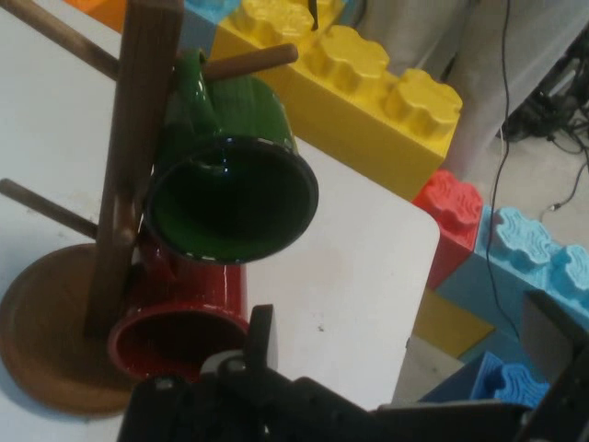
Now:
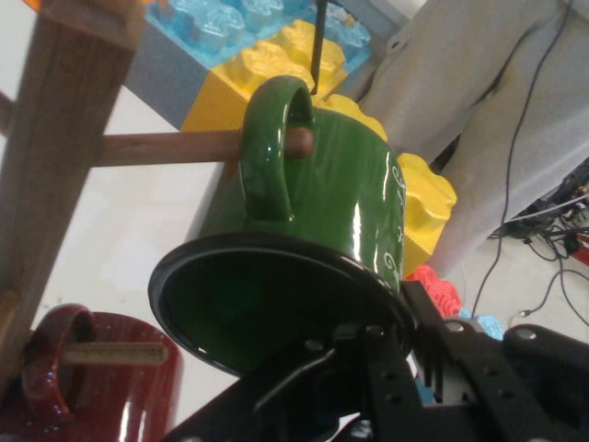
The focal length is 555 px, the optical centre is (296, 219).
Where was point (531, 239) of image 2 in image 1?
[554, 136]
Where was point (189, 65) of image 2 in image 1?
[198, 23]
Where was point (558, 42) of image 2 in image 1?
out of view
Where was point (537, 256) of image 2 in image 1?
[562, 151]
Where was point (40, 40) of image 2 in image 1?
[131, 16]
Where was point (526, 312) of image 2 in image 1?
[556, 206]
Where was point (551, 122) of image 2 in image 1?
[537, 14]
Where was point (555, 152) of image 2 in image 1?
[545, 41]
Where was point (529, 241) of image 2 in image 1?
[552, 138]
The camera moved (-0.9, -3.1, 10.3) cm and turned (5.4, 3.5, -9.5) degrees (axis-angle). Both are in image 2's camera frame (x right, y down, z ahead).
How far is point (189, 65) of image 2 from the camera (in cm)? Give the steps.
Match in image 1: (198, 23)
Lens distortion: small
With the camera's turn undone = (198, 23) rotated by (-5.4, -3.5, 9.5) degrees = (195, 62)
Parallax in x = 195 - 189 = 6 px, too small to triangulate
Depth: about 84.6 cm
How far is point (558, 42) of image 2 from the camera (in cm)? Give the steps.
Match in image 1: out of view, so can't triangulate
Depth: about 73.3 cm
